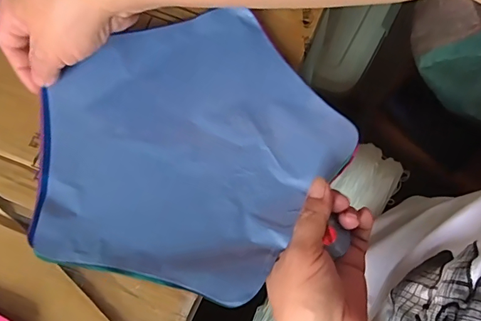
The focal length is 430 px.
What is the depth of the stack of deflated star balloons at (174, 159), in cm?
33.0
